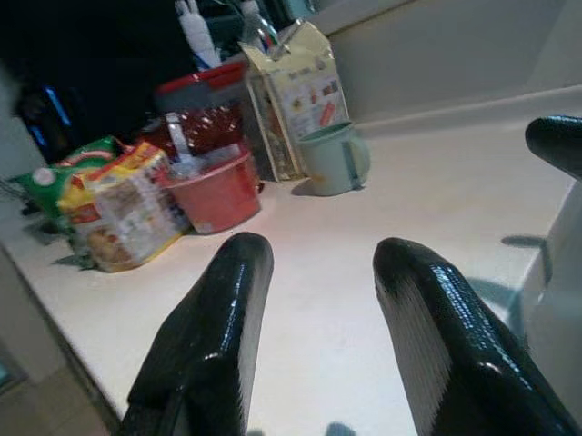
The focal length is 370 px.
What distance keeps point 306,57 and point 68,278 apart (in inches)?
19.92

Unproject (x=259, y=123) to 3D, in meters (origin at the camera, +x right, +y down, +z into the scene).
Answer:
(-0.057, -0.158, 0.616)

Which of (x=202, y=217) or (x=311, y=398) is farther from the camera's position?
(x=202, y=217)

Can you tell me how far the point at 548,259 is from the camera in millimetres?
263

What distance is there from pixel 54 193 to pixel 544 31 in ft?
2.23

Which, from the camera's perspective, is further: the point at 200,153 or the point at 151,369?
the point at 200,153

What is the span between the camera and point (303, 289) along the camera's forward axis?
0.30 meters

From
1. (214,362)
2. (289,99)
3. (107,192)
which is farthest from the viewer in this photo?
(289,99)

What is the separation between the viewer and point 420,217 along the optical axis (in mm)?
353

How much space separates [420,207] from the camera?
372mm

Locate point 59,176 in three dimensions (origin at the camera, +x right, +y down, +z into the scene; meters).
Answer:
(-0.334, -0.059, 0.525)

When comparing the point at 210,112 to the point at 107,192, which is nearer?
the point at 107,192

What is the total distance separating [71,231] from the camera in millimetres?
521

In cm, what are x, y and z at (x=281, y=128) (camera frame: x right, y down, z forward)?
(-2.0, -14.2, 58.9)

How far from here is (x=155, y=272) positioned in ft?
1.51

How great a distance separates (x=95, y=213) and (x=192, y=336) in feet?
1.53

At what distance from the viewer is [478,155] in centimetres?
44.8

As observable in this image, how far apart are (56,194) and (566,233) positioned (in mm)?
595

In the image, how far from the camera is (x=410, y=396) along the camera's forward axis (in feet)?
0.27

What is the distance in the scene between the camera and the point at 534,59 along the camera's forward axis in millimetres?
478

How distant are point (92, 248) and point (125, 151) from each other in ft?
0.51

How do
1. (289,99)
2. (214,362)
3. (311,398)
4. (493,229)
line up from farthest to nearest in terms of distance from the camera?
(289,99)
(493,229)
(311,398)
(214,362)

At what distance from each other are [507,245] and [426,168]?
21.8cm
